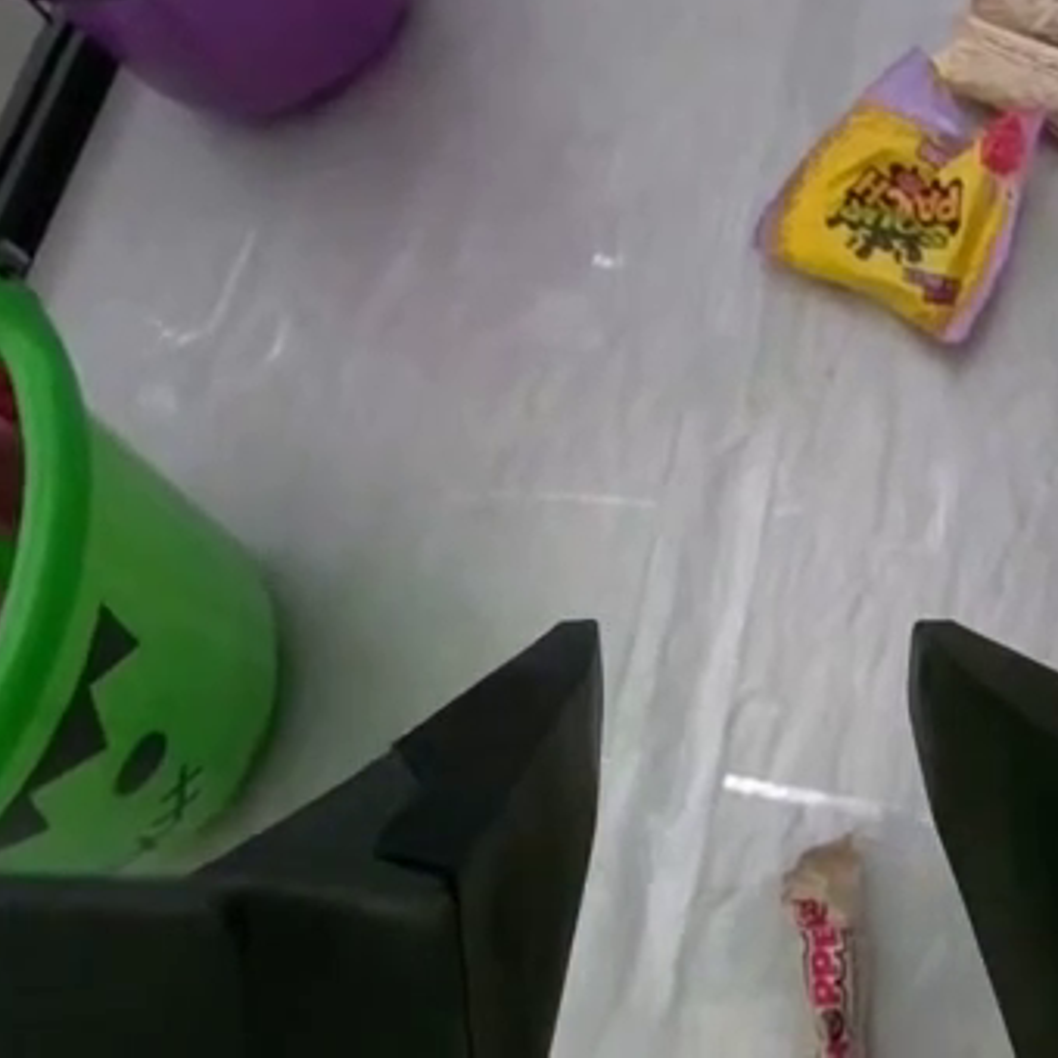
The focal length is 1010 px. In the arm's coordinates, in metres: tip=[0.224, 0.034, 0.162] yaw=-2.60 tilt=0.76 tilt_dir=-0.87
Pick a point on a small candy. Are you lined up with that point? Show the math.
Small candy: pixel (832, 966)
Going straight down, the gripper lands at: (811, 827)
Error right in the image: about 0.004 m
Error up in the image: about -0.033 m
Image right, in the arm's axes = (cos(yaw), sin(yaw)) = (cos(-2.60), sin(-2.60)) = (-0.857, -0.516)
Image up, in the arm's axes = (-sin(yaw), cos(yaw)) = (0.516, -0.857)
Move = error right * image right + error up * image up = 0.004 * (-0.857, -0.516) + (-0.033) * (0.516, -0.857) = (-0.020, 0.026) m
New position = tip + move = (0.224, 0.034) + (-0.020, 0.026) = (0.204, 0.060) m
Length of the move = sqrt((-0.020)^2 + 0.026^2) = 0.033 m
Lined up (within 0.02 m)? 0.033 >= 0.02, so no
